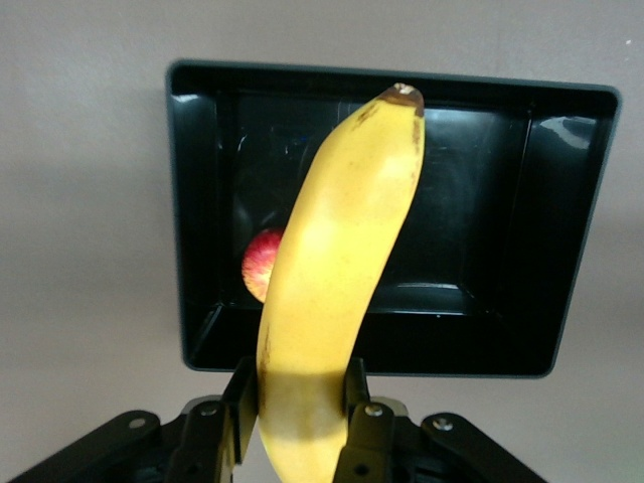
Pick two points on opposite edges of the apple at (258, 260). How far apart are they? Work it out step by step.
Real size ≈ 5.7 cm
Edges: (250, 291), (267, 229)
Size in the image = √((267 - 250)² + (291 - 229)²) = 64 px
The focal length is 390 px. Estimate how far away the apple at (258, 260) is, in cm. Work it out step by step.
Depth = focal length · real size / size in the image = 390 · 5.7 / 64 = 34.7 cm
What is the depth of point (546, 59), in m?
0.35
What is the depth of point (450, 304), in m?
0.43
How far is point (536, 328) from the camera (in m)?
0.36
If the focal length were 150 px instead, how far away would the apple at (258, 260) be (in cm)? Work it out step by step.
Depth = focal length · real size / size in the image = 150 · 5.7 / 64 = 13.4 cm
